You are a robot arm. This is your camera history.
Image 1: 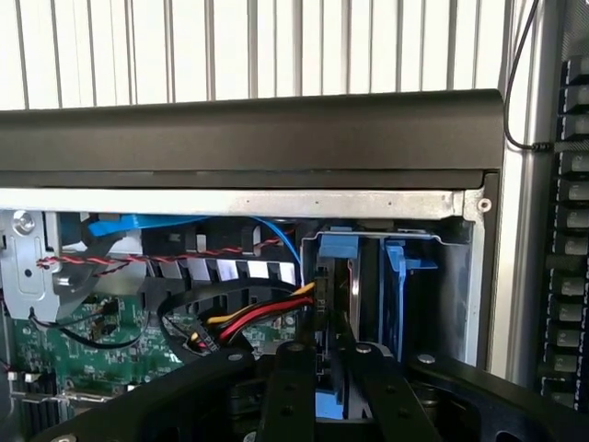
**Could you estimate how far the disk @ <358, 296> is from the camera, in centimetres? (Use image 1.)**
16.9 centimetres

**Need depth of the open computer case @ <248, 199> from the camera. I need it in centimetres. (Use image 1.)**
14.9 centimetres

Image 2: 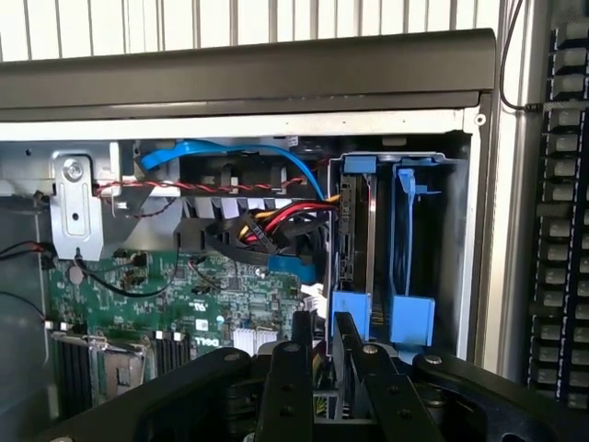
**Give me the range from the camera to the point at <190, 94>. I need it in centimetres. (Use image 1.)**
33.4 centimetres

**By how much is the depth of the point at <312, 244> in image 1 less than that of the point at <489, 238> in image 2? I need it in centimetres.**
16.3 centimetres

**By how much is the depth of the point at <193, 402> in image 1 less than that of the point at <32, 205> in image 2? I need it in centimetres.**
21.5 centimetres

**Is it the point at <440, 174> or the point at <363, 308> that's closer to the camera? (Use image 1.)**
The point at <440, 174>

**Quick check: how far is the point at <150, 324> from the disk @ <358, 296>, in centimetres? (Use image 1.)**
25.0 centimetres

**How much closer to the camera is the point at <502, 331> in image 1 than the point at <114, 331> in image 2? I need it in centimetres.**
10.3 centimetres

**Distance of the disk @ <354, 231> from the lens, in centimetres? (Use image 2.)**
20.0 centimetres

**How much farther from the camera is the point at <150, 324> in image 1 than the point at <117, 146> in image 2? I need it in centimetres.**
13.3 centimetres

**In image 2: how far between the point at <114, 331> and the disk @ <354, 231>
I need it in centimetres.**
33.0 centimetres

